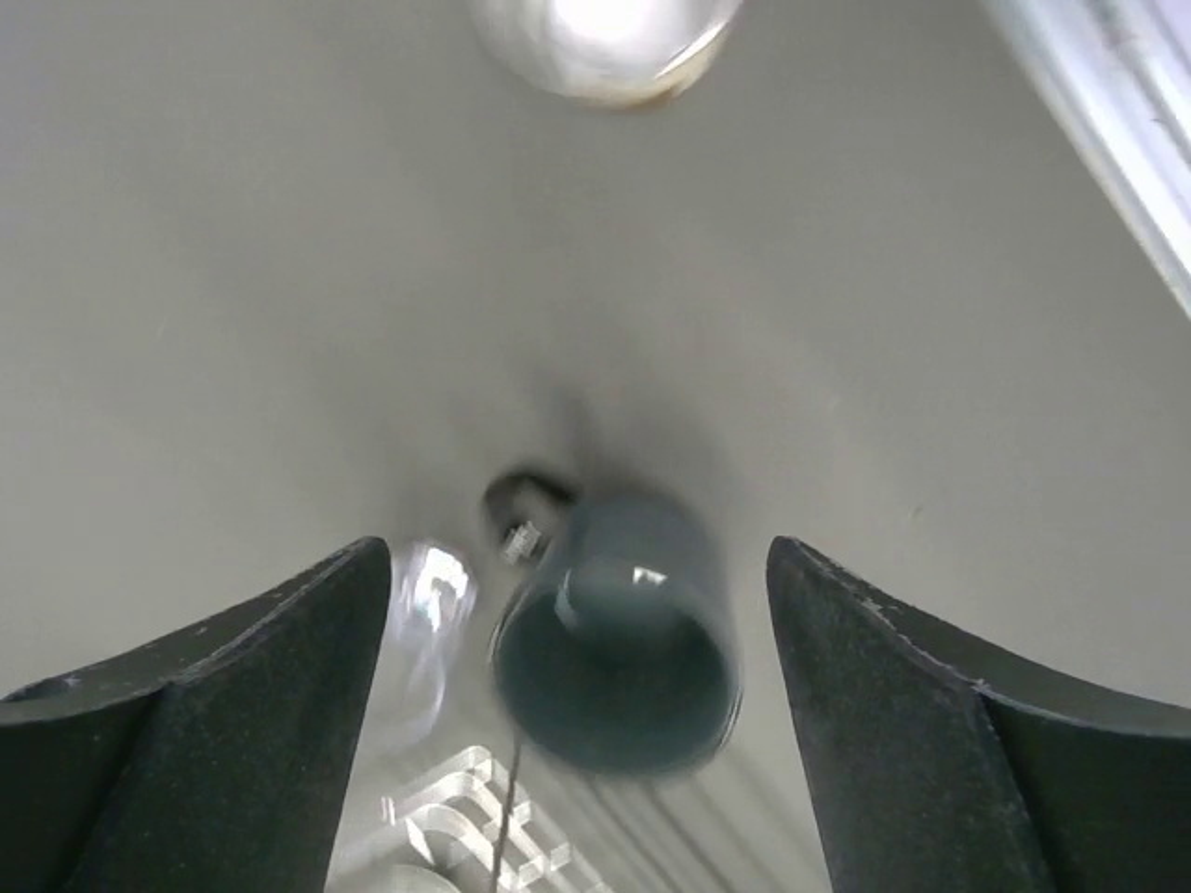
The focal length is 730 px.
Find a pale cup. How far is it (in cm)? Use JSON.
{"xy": [605, 38], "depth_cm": 26.8}
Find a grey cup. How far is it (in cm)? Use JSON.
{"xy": [626, 631], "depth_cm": 33.7}
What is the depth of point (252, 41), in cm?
29.5
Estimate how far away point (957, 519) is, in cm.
30.8
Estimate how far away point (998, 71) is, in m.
0.262
